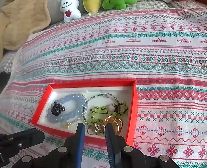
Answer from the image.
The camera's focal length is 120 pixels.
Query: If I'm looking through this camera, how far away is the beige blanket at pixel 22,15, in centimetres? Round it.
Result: 68
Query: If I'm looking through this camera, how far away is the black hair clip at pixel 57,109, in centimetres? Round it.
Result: 20
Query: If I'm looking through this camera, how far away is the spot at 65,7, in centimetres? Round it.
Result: 53
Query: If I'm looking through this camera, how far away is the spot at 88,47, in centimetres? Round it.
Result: 36
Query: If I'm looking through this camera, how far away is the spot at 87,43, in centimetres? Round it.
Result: 37
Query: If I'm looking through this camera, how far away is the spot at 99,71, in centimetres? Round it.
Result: 27
